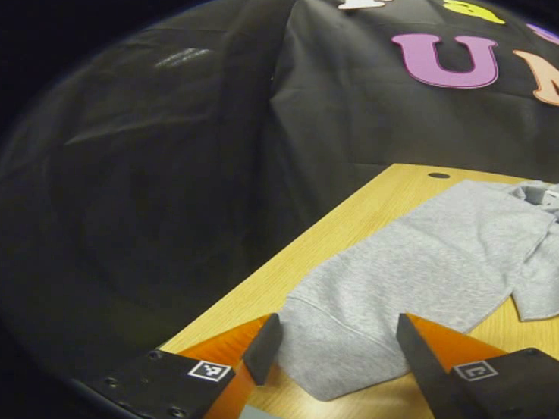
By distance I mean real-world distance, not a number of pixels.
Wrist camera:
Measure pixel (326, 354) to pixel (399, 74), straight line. About 73.1 cm, straight-line.
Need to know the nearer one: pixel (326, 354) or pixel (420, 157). Pixel (326, 354) sits closer.
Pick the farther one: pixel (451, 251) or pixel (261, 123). That's pixel (261, 123).
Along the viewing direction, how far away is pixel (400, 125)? Approximately 60.3 cm.
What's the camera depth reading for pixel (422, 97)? Depth: 52.3 cm.
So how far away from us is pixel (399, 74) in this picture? That's 52.3 cm.
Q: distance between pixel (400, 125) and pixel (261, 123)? Just about 40.5 cm.
